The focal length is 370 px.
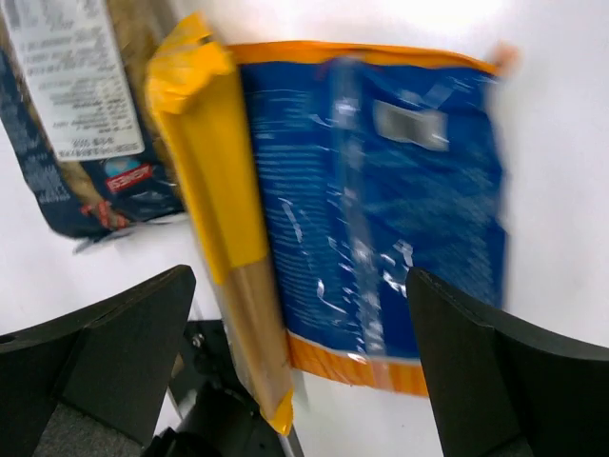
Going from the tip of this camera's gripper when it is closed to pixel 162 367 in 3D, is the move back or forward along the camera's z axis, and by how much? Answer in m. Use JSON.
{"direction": "back", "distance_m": 0.029}

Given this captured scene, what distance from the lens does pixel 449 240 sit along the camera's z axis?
0.720ft

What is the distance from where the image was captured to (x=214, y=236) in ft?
0.756

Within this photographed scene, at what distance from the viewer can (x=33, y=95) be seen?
0.221 metres

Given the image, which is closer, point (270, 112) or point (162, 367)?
point (162, 367)

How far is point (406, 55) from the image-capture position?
0.633ft

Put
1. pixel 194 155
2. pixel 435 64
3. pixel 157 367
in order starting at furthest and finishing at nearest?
pixel 194 155 → pixel 435 64 → pixel 157 367

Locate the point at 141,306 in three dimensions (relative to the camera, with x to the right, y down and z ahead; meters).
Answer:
(-0.049, 0.023, 0.106)

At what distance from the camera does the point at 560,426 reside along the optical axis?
60mm

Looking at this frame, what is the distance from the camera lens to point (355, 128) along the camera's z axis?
20.4 cm

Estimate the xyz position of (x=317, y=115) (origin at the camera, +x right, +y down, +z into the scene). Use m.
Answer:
(0.002, -0.062, 0.209)

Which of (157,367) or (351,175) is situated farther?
(351,175)

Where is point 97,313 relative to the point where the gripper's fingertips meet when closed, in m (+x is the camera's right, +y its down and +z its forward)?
(-0.048, 0.003, -0.056)

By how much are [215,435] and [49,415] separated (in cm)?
28.7

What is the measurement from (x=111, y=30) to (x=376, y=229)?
7.36 inches

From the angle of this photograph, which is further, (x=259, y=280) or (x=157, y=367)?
(x=259, y=280)

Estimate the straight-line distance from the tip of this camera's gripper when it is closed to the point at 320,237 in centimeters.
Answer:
9.1

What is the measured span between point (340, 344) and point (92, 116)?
217mm

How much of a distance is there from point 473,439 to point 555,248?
7.61 inches

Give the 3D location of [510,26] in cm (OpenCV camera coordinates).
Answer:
(10.8, -10.9, 20.2)

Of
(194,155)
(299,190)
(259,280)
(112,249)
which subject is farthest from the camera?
(112,249)

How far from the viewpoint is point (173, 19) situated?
10.04 inches

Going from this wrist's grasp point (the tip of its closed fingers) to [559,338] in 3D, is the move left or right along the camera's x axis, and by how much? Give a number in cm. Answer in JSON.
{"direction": "right", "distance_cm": 5.7}

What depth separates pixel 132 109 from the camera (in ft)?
0.729

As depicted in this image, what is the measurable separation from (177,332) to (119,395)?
0.040m

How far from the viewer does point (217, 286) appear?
0.793 feet
